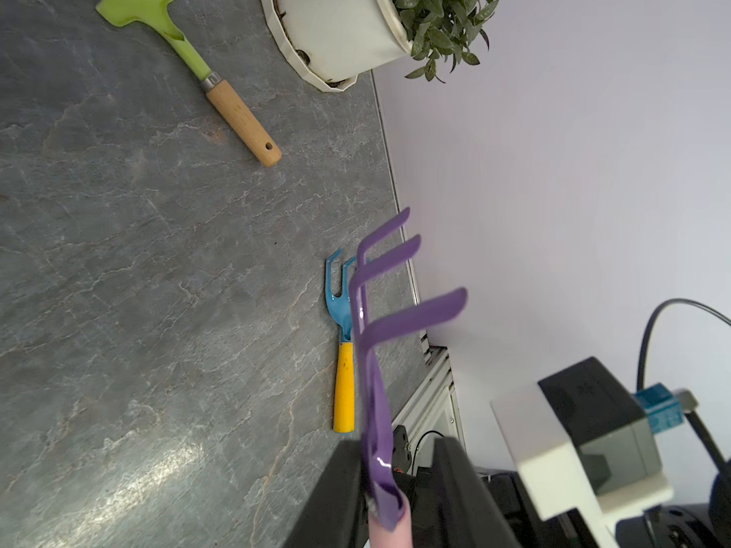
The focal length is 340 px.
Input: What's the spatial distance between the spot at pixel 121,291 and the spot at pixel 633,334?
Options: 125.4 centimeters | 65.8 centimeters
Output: 65.8 centimeters
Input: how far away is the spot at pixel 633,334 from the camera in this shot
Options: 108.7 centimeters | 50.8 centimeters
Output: 50.8 centimeters
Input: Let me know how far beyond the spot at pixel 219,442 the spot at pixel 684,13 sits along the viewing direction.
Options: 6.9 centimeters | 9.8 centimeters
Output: 6.9 centimeters
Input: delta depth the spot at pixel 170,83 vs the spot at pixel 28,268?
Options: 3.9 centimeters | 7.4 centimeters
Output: 7.4 centimeters
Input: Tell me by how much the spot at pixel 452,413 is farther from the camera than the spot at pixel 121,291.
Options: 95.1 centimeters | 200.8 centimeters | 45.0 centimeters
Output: 45.0 centimeters
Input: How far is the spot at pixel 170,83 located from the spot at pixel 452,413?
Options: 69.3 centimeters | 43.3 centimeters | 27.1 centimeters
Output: 69.3 centimeters
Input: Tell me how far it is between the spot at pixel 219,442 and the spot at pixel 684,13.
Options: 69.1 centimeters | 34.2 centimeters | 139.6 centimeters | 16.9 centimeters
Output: 69.1 centimeters
